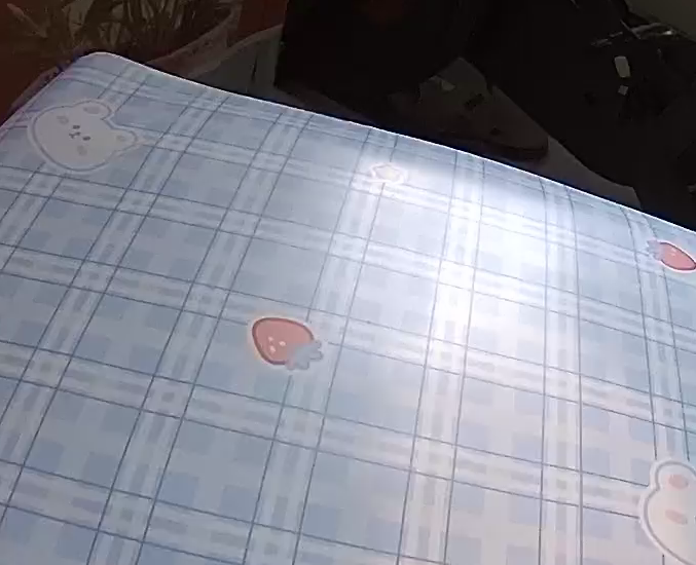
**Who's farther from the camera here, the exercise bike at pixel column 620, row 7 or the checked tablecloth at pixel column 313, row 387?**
The exercise bike is the farther one.

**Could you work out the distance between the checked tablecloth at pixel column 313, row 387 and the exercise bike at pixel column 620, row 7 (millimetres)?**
651 millimetres or so.

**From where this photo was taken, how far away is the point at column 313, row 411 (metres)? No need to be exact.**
It's roughly 0.28 metres from the lens.

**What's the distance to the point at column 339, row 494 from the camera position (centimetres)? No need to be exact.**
It's 26 centimetres away.

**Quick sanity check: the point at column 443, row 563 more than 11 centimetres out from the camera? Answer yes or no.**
yes

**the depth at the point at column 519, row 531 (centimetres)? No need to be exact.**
26 centimetres from the camera.

